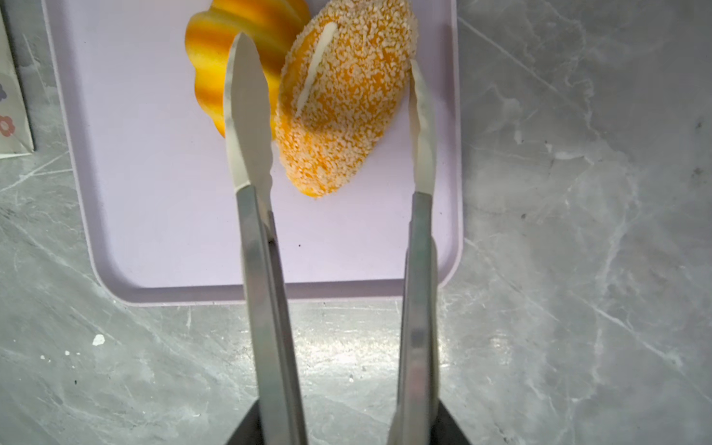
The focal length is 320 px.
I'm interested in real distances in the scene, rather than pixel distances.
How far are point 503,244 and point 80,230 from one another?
1.036ft

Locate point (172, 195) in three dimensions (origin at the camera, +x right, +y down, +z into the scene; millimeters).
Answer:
(-134, -19, 233)

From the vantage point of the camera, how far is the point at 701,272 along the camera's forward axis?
0.196 meters

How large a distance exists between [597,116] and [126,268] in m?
0.335

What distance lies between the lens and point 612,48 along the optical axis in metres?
0.188

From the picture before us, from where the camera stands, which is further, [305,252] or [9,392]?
[9,392]

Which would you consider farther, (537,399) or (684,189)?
(537,399)

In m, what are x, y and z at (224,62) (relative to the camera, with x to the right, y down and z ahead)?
(-0.069, -0.078, 0.168)

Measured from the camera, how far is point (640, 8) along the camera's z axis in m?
0.184

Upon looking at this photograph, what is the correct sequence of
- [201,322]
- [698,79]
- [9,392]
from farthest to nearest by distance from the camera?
[9,392] → [201,322] → [698,79]

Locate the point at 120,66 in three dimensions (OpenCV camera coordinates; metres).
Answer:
(-0.167, -0.103, 0.226)

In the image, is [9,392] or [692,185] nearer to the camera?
[692,185]

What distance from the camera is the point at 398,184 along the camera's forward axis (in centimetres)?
21.0

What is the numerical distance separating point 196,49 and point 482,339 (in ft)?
0.777

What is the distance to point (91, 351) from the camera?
0.265 meters

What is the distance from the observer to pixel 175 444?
0.869 ft

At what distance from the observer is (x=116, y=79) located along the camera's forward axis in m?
0.227

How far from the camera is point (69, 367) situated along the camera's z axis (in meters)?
0.271

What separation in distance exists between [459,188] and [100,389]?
0.328 m

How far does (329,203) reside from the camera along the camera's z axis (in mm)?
218

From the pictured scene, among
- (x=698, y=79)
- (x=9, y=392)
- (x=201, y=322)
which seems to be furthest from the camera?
(x=9, y=392)

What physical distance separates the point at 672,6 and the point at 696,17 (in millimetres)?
13

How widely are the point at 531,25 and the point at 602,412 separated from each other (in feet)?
0.755
